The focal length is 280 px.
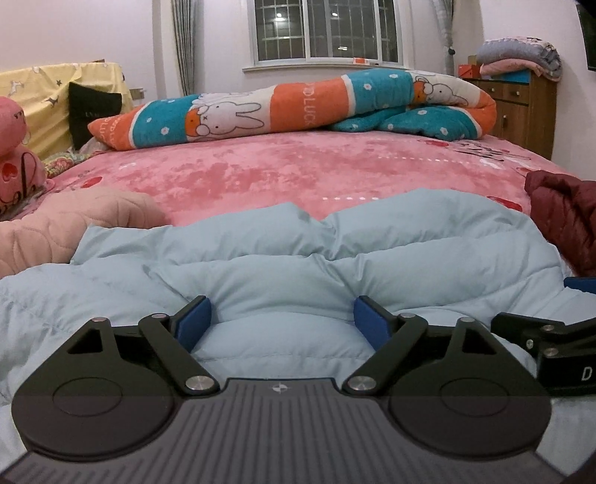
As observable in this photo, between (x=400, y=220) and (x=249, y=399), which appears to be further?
(x=400, y=220)

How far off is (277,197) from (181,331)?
0.269 meters

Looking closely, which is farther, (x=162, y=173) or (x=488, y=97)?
(x=488, y=97)

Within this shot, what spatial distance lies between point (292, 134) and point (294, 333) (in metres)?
0.665

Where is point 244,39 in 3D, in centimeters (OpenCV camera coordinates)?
(-31.0, -156.4, 175.2)

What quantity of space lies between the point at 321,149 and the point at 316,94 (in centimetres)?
29.2

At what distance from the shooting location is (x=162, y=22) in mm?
1572

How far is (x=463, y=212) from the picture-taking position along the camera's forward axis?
0.160 meters

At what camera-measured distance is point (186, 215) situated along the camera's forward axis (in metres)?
0.326

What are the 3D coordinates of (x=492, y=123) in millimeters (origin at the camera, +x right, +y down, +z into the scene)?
(679, -365, 637)

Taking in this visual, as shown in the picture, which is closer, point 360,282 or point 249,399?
point 249,399

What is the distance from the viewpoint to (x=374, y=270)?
134 millimetres

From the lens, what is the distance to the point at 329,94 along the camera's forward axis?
0.688m

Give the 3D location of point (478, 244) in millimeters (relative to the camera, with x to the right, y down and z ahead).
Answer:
(125, 6, 142)

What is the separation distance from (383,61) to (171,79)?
1.757 meters

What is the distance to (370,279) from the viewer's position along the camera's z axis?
5.22 inches

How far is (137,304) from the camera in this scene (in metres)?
0.124

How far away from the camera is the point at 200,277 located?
0.138 m

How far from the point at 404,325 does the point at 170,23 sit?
2.494m

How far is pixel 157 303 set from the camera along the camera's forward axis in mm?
130

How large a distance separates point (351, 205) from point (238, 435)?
0.290 m

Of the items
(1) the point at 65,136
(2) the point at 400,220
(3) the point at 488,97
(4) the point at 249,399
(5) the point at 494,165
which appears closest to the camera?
(4) the point at 249,399

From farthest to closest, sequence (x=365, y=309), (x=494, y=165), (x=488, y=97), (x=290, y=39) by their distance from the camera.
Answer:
(x=290, y=39), (x=488, y=97), (x=494, y=165), (x=365, y=309)
